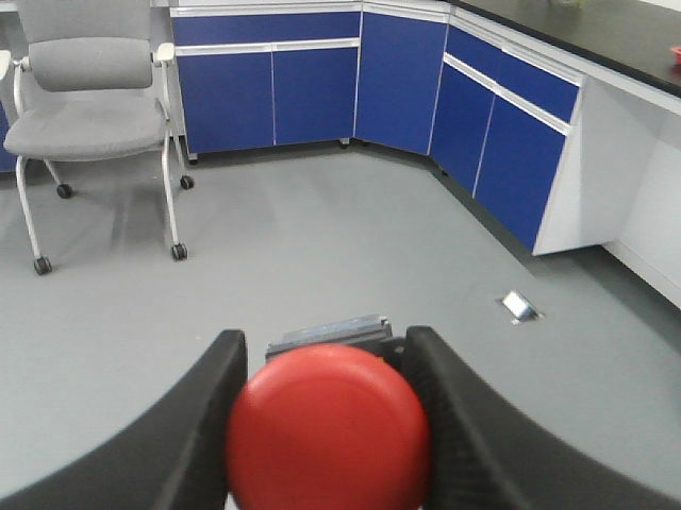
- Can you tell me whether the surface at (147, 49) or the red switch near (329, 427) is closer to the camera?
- the red switch near (329, 427)
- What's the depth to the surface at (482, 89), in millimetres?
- 1938 millimetres
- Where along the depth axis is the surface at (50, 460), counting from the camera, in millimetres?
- 1194 millimetres
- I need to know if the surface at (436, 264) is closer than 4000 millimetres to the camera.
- yes
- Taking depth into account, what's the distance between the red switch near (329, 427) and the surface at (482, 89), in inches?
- 79.1 inches
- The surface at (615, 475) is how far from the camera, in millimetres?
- 67 millimetres
